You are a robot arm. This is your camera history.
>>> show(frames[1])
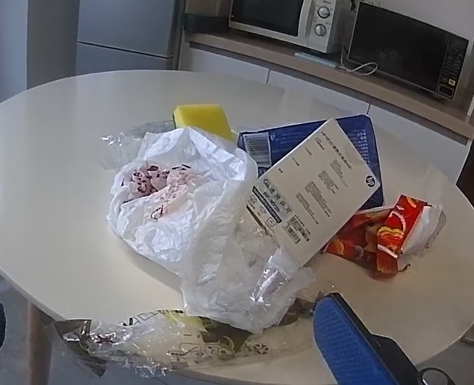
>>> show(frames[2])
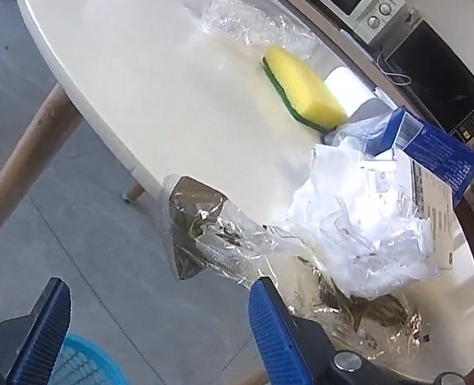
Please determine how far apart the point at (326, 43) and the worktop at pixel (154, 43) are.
1143mm
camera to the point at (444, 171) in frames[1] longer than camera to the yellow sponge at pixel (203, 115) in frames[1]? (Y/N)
Y
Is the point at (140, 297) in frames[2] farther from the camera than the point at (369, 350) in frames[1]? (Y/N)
Y
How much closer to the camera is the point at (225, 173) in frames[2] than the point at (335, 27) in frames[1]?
1147mm
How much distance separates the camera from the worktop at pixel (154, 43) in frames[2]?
245mm
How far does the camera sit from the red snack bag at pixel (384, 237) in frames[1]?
300mm
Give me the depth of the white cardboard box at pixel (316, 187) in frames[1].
305mm
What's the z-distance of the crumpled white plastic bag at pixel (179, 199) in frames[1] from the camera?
251mm
